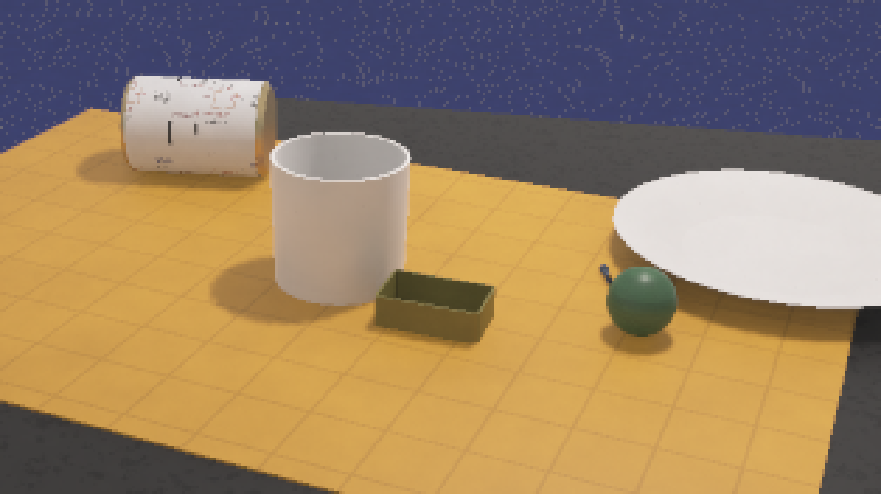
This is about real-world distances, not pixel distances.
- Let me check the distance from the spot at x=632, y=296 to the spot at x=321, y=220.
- 19.5 cm
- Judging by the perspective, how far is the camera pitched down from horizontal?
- 25 degrees
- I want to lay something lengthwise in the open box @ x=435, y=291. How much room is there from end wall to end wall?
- 6.4 cm
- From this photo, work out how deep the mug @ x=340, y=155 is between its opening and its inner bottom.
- 8.2 cm
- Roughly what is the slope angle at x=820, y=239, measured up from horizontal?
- 1 degree
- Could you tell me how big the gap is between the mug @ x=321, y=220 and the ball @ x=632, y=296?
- 13.5 cm
